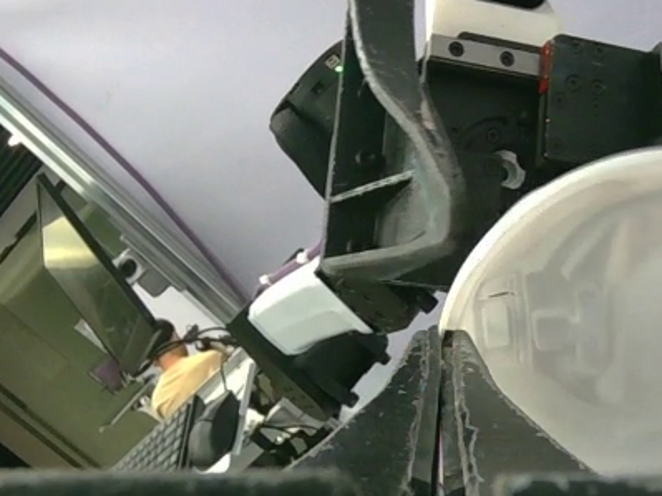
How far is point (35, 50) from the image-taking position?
89.9cm

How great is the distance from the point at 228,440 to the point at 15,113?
45.4 centimetres

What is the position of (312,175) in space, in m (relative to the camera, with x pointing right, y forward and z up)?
(-0.007, 0.361, 0.036)

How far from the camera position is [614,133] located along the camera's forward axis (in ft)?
0.84

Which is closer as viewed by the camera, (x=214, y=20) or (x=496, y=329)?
(x=496, y=329)

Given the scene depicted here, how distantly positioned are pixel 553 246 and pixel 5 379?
5.86 m

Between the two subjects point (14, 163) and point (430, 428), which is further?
point (14, 163)

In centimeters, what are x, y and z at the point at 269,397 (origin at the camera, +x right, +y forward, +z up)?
(-6.6, 83.3, -17.0)

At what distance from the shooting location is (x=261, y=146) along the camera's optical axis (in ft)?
2.86

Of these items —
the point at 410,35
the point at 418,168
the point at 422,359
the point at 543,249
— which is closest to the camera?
the point at 422,359

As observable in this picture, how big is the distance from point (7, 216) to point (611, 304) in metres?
5.53

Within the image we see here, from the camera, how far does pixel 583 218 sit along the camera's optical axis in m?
0.15

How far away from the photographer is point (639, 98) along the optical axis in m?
0.26

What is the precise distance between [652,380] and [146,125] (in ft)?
2.66

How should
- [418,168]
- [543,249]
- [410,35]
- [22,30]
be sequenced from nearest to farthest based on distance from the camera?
[543,249], [418,168], [410,35], [22,30]

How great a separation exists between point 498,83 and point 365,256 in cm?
10.6

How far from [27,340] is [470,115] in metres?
5.56

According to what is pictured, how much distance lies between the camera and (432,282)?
237 mm

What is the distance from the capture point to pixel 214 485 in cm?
3.4

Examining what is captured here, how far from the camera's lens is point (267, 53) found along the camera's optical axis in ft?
2.72

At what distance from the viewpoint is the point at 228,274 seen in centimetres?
94.8

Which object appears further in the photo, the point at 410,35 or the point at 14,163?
the point at 14,163

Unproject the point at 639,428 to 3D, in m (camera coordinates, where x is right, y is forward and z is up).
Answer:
(0.075, 0.164, -0.044)
